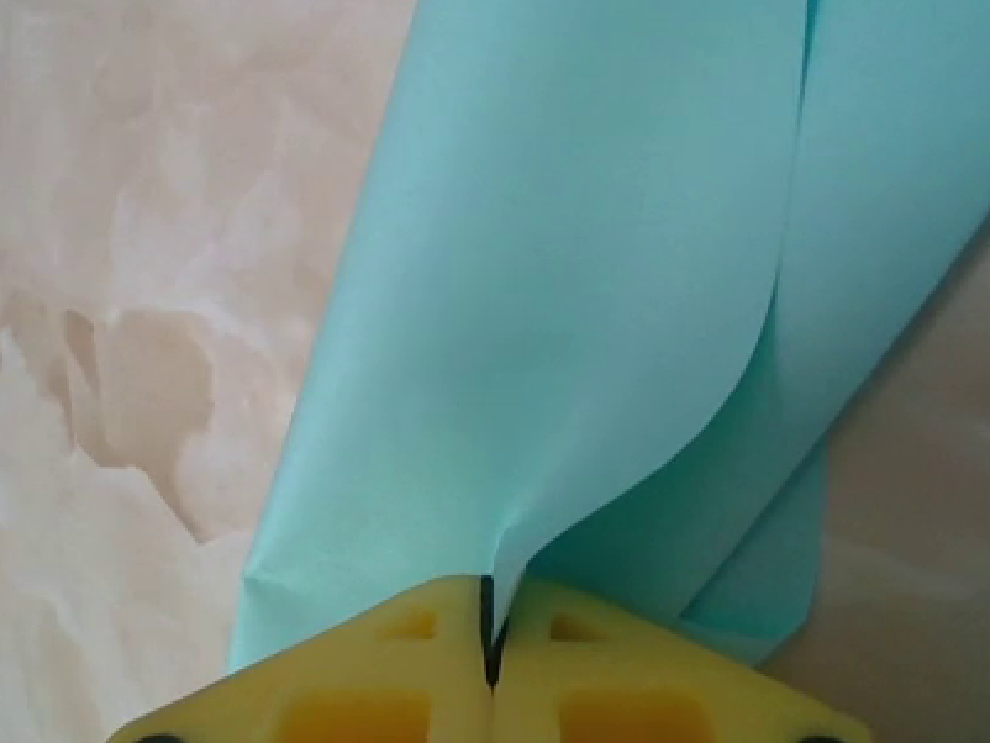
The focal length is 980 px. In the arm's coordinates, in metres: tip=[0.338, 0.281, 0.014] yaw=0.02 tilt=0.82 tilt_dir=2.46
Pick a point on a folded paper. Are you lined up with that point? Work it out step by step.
Folded paper: pixel (640, 156)
Spot straight below the gripper: (517, 623)
Offset right in the picture ≈ 0.016 m
Offset up in the picture ≈ 0.044 m
Picture right, in the arm's axes = (cos(yaw), sin(yaw)) = (cos(0.02), sin(0.02)) = (1.000, 0.020)
Picture up, in the arm's axes = (-sin(yaw), cos(yaw)) = (-0.020, 1.000)
Move = offset right × picture right + offset up × picture up = 0.016 × (1.000, 0.020) + 0.044 × (-0.020, 1.000) = (0.015, 0.044) m
Target = tip + move = (0.338, 0.281) + (0.015, 0.044) = (0.353, 0.325) m
Distance to move = √(0.015² + 0.044²) = 0.046 m
Lined up (within 0.02 m)? 0.046 ≥ 0.02, so no
